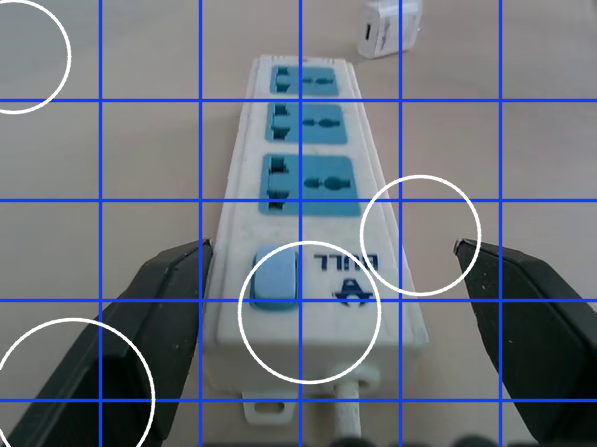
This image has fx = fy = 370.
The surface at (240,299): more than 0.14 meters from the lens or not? No.
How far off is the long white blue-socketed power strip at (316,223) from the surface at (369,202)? 0.021 meters.
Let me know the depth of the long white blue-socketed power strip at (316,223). 0.111 meters.
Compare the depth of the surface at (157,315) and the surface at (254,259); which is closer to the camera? The surface at (157,315).
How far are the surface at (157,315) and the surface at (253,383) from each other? 0.043 meters.
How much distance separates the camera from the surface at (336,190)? 0.130 meters.
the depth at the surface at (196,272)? 0.090 meters.
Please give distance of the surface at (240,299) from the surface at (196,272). 0.013 meters.
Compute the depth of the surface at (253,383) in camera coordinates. 0.098 meters.
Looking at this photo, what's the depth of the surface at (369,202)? 0.119 meters.
